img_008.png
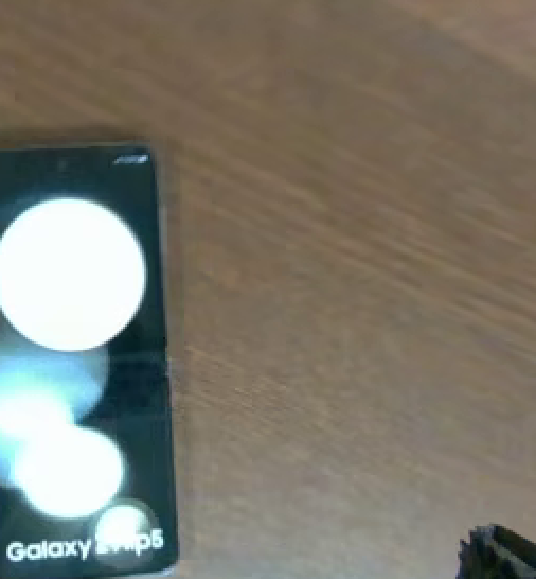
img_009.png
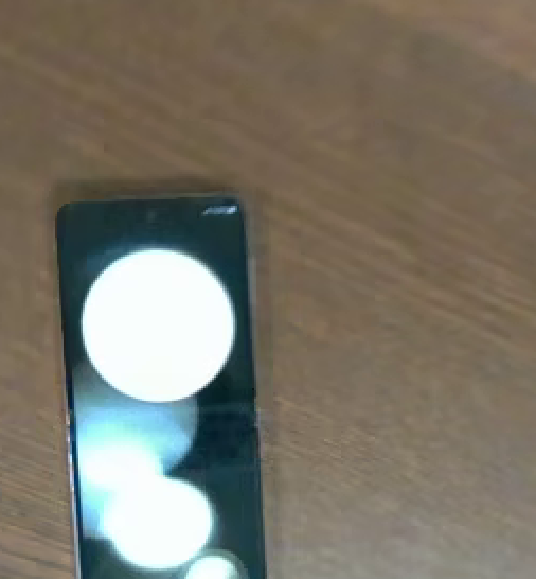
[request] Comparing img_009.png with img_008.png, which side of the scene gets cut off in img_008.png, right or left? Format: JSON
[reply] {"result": "left"}
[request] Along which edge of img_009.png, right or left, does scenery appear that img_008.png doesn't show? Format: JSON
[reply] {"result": "left"}
